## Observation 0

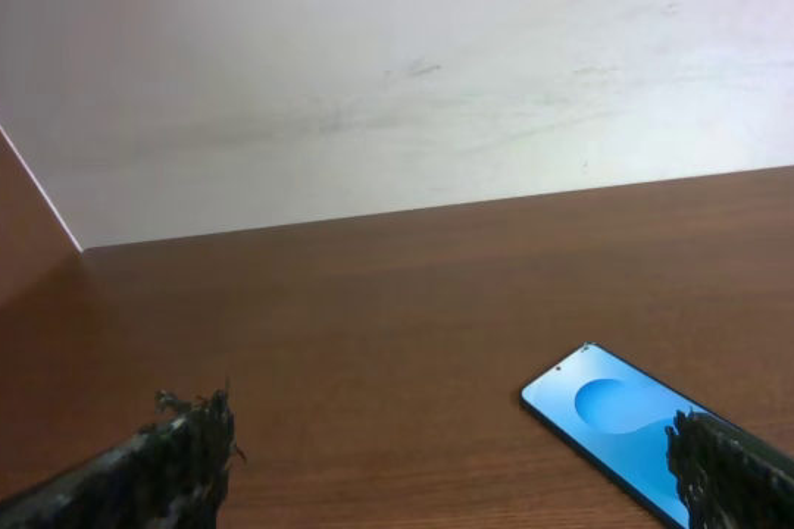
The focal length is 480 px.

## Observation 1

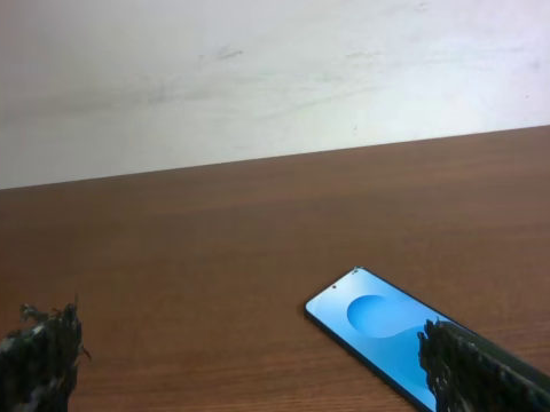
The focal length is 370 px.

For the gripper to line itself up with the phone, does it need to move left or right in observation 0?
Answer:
right
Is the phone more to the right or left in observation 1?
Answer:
right
